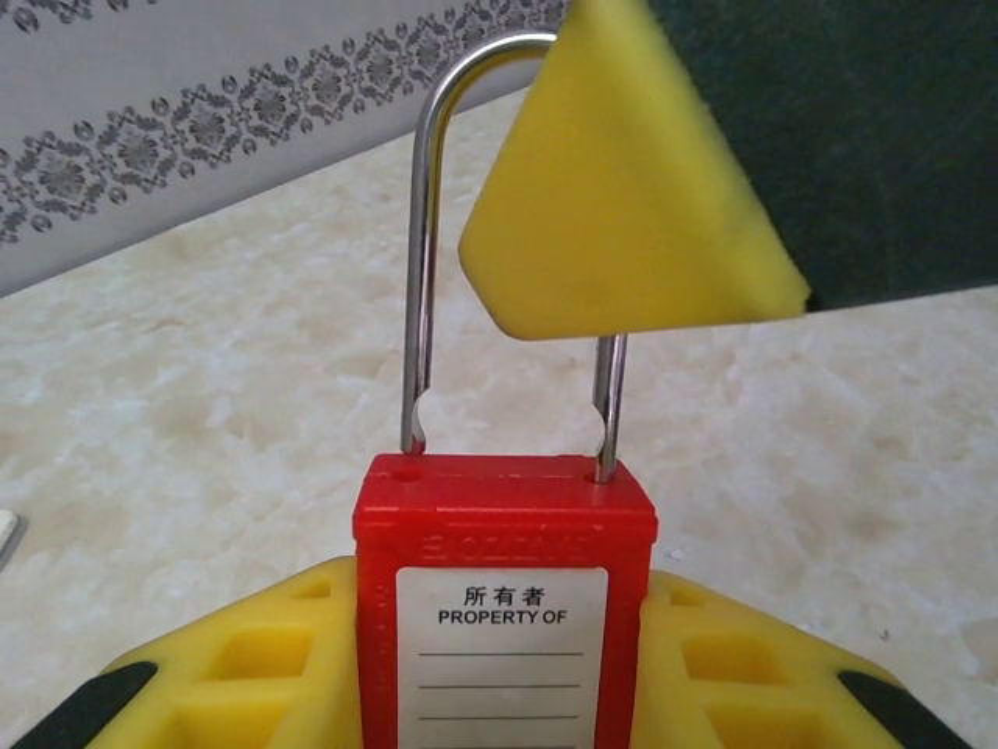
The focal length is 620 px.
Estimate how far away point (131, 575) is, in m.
0.342
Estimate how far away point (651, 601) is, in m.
0.080
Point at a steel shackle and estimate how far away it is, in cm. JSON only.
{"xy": [521, 46], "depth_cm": 7.5}
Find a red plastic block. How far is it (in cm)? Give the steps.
Pixel: (473, 518)
Edges: (359, 601), (641, 601)
Size in pixels = 641 - 359 = 282 px
Real size ≈ 3.7 cm
Distance = focal length · real size / size in pixels = 620 · 3.7 / 282 = 8.1 cm
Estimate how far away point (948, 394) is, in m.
0.430
